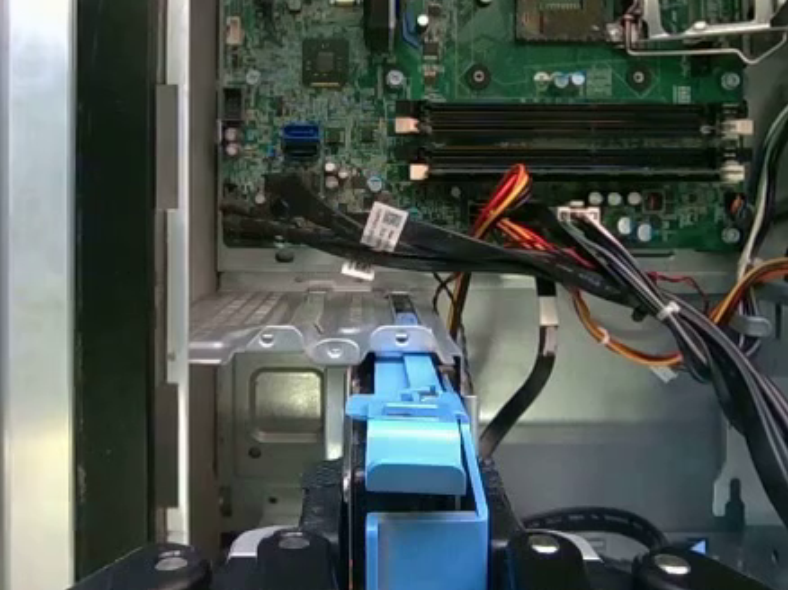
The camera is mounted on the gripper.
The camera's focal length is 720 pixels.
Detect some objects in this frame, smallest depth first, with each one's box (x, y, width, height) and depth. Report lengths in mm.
orange and yellow cable: [448, 165, 85, 173], 269 mm
black cable bundle: [479, 279, 79, 180], 290 mm
orange and yellow cable: [570, 290, 114, 77], 323 mm

